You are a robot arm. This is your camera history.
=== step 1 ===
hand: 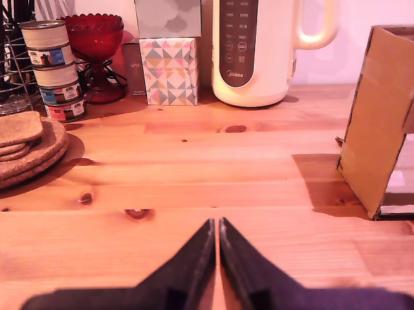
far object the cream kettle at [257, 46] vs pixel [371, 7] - pixel [371, 7]
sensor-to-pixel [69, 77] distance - 50.7 cm
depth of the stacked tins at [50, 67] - 48.3 cm
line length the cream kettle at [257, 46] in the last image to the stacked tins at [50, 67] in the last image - 32.5 cm
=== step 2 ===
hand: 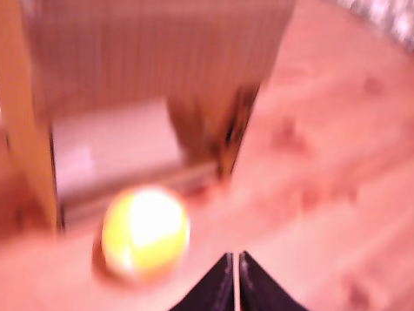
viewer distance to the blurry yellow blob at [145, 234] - 24.9 cm
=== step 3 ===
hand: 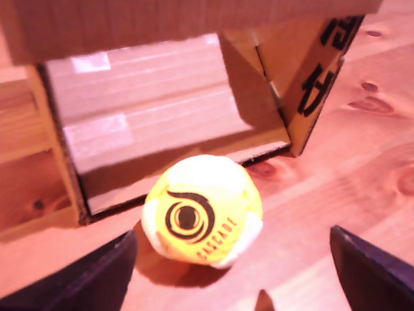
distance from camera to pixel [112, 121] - 19.2 cm
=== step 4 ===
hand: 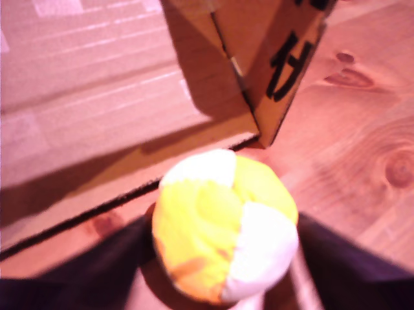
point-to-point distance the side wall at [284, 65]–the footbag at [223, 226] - 7.9 cm
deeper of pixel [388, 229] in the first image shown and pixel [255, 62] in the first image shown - pixel [255, 62] in the first image shown
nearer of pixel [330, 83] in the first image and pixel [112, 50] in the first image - pixel [112, 50] in the first image
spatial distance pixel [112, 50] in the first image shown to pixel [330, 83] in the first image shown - 46.7 cm
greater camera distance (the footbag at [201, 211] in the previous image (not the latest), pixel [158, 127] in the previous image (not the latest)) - pixel [158, 127] in the previous image (not the latest)
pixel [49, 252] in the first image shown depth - 29.3 cm
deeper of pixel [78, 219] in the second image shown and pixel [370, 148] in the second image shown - pixel [370, 148] in the second image shown
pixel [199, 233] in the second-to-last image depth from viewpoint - 14.0 cm
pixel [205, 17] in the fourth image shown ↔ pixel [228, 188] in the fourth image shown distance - 10.0 cm
